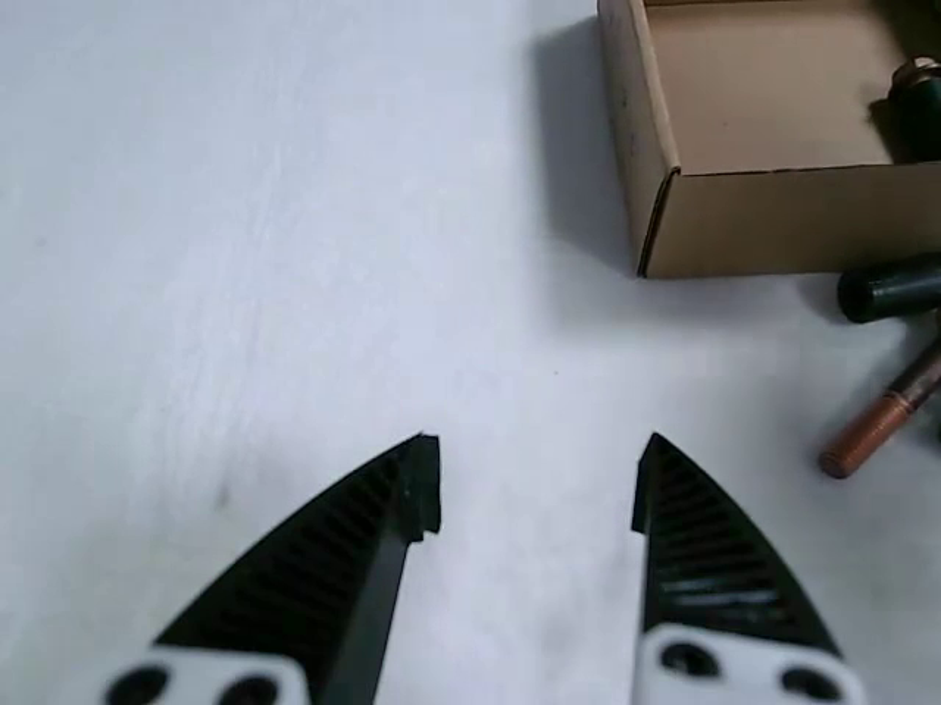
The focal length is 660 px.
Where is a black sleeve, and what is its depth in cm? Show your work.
Position in the image: (891, 290)
Edge pixels: (885, 263), (897, 316)
Span in pixels = sqrt((897 - 885)**2 + (316 - 263)**2) = 54 px
Actual span ~ 1.7 cm
Depth = focal length * actual span / span in pixels = 660 * 1.7 / 54 = 20.8 cm
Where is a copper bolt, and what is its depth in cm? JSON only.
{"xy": [882, 426], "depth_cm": 18.8}
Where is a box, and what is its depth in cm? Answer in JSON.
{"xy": [734, 221], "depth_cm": 19.9}
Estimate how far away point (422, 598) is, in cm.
17.8
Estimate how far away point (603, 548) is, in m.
0.182
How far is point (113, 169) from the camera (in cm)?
26.9
